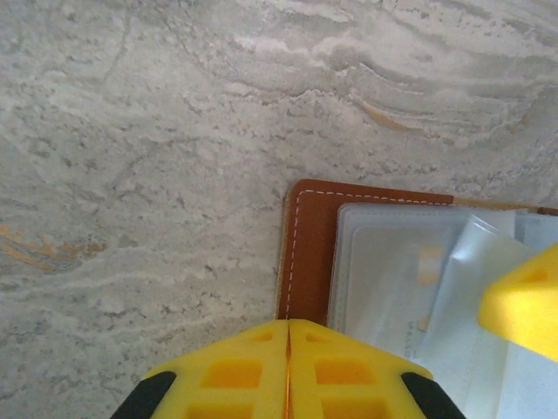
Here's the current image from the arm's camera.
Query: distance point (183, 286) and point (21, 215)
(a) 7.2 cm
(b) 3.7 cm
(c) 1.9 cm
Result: b
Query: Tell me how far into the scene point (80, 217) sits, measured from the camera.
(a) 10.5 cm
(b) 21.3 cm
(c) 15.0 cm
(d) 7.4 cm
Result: d
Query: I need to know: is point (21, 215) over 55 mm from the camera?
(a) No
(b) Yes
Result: b
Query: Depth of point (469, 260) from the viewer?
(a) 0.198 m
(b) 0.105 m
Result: b
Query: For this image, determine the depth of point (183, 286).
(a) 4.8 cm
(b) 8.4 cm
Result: b
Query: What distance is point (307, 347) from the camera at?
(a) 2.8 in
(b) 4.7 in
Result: a
